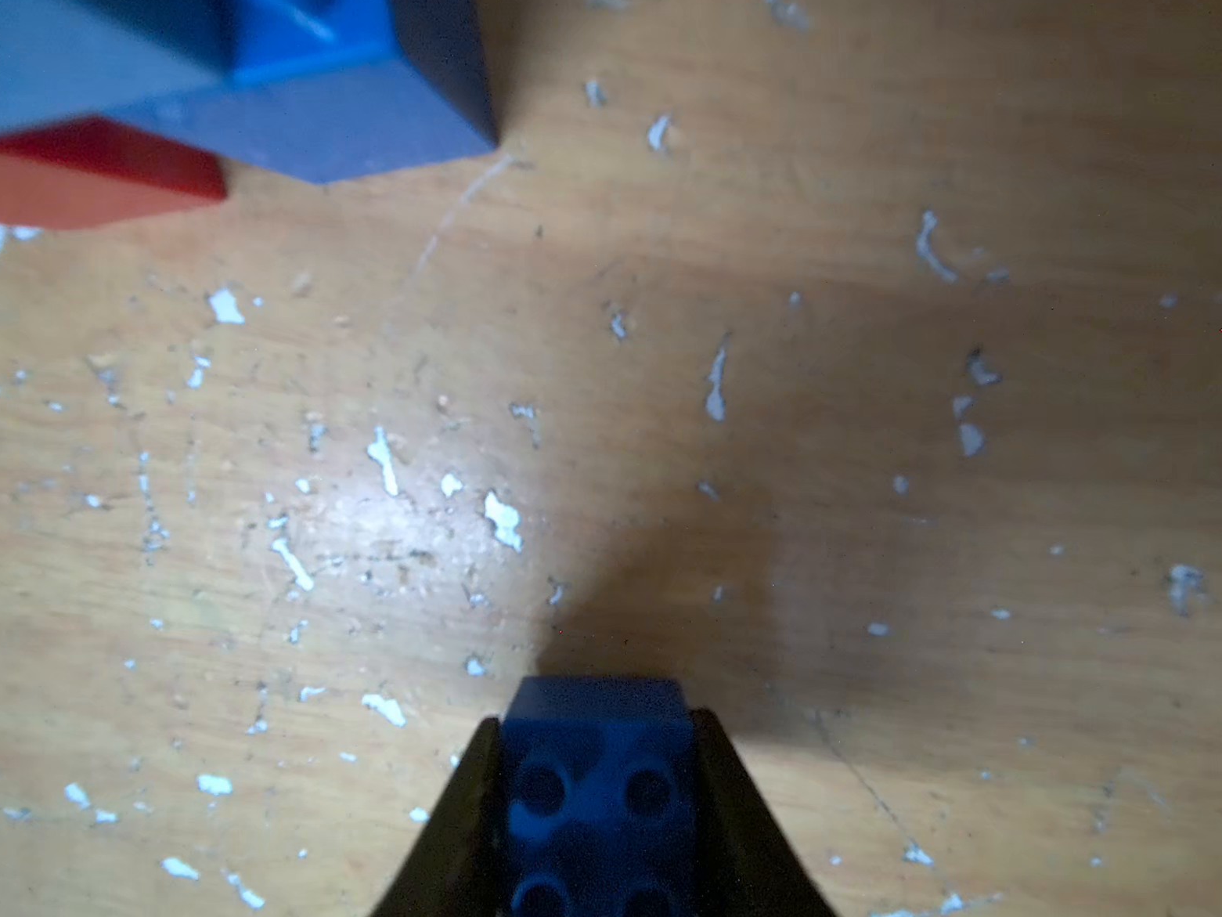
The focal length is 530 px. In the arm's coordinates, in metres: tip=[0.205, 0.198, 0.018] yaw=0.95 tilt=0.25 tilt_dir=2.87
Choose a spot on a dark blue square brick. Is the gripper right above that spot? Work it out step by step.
Dark blue square brick: at (600, 781)
Spot straight below the gripper: (582, 745)
Error right in the image ≈ 0.004 m
Error up in the image ≈ 0.007 m (as if seen from straight overhead; perspective puts the point's pixel below the landing spot)
Image right, in the arm's axes = (cos(yaw), sin(yaw)) = (cos(0.95), sin(0.95)) = (0.582, 0.813)
Image up, in the arm's axes = (-sin(yaw), cos(yaw)) = (-0.813, 0.582)
Move = error right × image right + error up × image up = 0.004 × (0.582, 0.813) + 0.007 × (-0.813, 0.582) = (-0.003, 0.007) m
New position = tip + move = (0.205, 0.198) + (-0.003, 0.007) = (0.202, 0.205) m
Distance to move = √((-0.003)² + 0.007²) = 0.008 m
Lined up (within 0.02 m)? 0.008 < 0.02, so yes
